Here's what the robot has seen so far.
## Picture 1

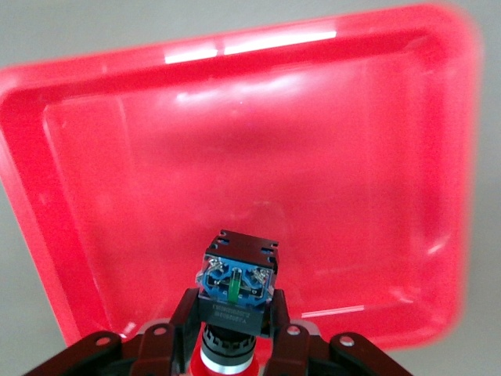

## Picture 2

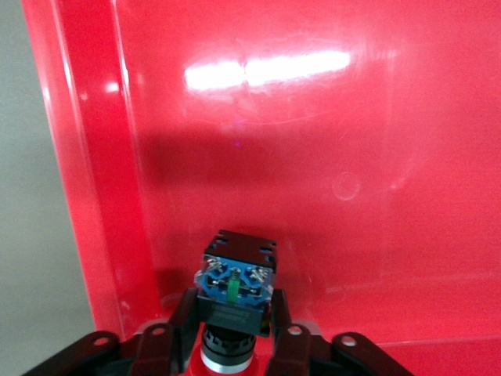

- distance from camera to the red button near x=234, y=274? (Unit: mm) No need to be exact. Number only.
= 145
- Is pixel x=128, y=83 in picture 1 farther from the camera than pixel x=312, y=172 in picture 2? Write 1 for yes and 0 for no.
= 1
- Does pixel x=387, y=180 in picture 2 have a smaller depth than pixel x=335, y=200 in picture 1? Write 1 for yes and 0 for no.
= 1
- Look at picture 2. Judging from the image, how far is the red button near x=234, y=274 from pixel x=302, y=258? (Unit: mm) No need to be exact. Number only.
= 51
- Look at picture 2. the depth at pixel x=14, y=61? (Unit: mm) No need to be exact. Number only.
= 150
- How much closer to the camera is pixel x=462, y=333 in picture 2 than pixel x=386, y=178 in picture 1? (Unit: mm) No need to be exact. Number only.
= 54
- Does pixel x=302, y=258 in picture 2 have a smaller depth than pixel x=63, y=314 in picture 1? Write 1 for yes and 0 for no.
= 1
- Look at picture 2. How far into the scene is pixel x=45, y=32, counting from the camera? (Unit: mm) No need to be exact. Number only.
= 120
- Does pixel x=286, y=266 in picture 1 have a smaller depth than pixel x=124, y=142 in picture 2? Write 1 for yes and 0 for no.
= 0
